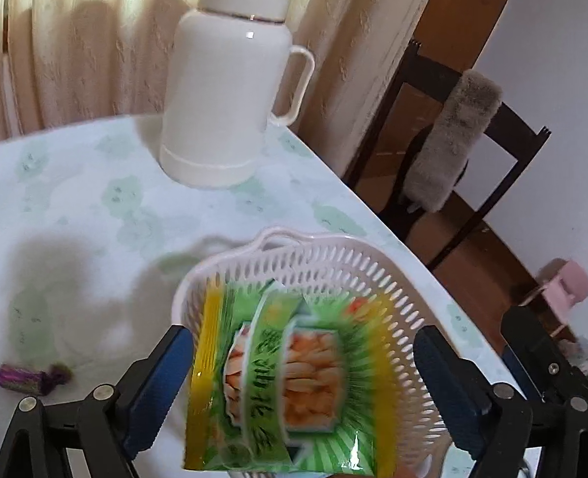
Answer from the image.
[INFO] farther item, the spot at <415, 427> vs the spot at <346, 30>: the spot at <346, 30>
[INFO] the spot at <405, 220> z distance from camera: 807mm
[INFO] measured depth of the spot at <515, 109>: 1480mm
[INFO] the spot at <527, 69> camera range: 1297mm
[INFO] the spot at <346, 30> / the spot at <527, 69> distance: 1432mm
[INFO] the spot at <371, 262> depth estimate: 227mm
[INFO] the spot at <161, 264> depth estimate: 241mm
